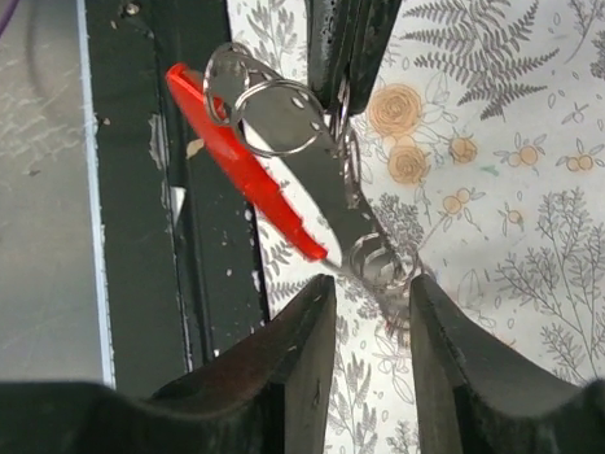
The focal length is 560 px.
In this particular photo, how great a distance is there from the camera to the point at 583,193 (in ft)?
1.13

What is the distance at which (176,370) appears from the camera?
41.4 cm

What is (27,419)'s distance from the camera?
35 mm

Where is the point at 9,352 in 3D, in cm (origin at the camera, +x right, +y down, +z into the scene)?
(-22.2, 9.6, 46.1)

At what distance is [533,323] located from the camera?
344 mm

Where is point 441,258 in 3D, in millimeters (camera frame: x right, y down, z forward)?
(94, 21, 368)

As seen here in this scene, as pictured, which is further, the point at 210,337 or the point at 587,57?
the point at 210,337

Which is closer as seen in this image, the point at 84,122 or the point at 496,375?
the point at 496,375

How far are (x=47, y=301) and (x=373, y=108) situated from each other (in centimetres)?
28.9

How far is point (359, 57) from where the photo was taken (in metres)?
0.14

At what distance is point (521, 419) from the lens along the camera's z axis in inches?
1.60

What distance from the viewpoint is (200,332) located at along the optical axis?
41.5cm

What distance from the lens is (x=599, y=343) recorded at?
32.9 centimetres

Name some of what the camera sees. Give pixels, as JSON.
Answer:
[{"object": "large D-shaped keyring", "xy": [318, 134]}, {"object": "red curved bar", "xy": [241, 161]}, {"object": "small wire coil", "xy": [385, 261]}]

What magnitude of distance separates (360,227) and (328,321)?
1.82 inches

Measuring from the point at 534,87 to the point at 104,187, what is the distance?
0.33 metres

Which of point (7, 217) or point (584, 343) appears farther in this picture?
point (7, 217)

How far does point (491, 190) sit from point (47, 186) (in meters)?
0.35
